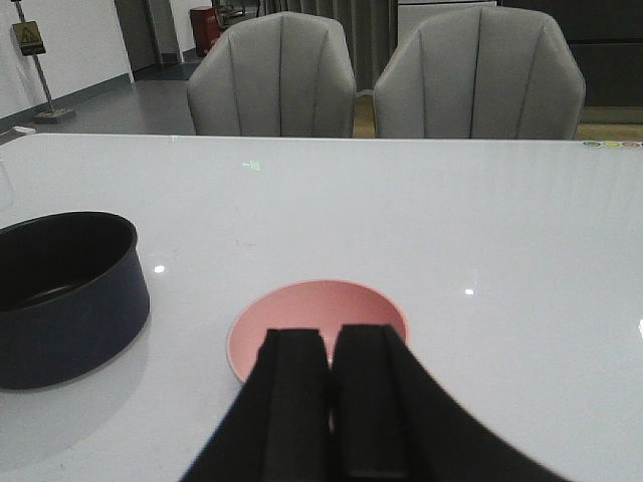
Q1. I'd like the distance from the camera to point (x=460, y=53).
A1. Looks like 1218 millimetres.

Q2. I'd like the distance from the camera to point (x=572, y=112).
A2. Looks like 1077 millimetres.

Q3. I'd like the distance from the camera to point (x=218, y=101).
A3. Looks like 1364 millimetres.

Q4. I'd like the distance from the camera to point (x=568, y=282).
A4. Looks like 497 millimetres.

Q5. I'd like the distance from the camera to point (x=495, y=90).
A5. Looks like 1204 millimetres.

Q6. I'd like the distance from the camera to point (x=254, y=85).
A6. Looks like 1386 millimetres.

